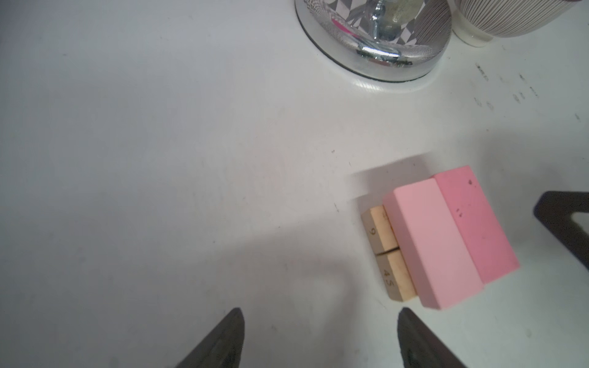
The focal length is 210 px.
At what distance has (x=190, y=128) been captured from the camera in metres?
0.13

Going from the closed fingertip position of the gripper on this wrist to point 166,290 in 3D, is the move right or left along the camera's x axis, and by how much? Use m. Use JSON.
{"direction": "left", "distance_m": 0.076}

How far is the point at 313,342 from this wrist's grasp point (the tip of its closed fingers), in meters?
0.02

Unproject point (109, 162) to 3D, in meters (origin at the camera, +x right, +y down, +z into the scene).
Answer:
(-0.119, -0.021, 0.117)

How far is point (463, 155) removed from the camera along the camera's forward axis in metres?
0.17

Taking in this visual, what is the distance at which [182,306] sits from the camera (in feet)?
0.34

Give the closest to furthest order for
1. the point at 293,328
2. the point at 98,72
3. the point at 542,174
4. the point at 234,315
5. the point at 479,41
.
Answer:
1. the point at 234,315
2. the point at 293,328
3. the point at 98,72
4. the point at 542,174
5. the point at 479,41

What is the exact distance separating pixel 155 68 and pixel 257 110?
2.91 inches

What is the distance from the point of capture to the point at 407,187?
0.380ft

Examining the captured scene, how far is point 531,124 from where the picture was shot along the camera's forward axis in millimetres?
198

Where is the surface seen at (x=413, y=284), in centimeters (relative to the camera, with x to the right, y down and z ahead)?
(5.3, 4.3, 11.4)

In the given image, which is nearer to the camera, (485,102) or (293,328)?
(293,328)

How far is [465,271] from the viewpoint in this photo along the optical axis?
0.11 meters

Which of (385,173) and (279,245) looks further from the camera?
(385,173)

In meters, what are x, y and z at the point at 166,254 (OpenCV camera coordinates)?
(-0.080, 0.026, 0.108)

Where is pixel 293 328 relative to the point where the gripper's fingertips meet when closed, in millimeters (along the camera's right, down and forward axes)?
(-12, 12, 15)

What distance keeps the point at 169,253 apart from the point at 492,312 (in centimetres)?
19.6

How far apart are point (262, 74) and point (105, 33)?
0.11 metres

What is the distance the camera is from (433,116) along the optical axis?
17.7 cm

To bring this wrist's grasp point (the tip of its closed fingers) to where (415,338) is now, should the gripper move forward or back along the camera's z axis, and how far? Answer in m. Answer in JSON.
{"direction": "back", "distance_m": 0.023}

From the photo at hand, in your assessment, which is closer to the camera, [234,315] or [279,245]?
[234,315]

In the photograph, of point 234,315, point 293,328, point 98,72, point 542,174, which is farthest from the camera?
point 542,174

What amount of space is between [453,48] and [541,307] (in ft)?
0.75

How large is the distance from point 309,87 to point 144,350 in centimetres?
18.0

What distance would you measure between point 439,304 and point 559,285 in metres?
0.12

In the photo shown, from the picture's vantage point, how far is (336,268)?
12.3 cm

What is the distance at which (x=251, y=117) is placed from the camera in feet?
0.47
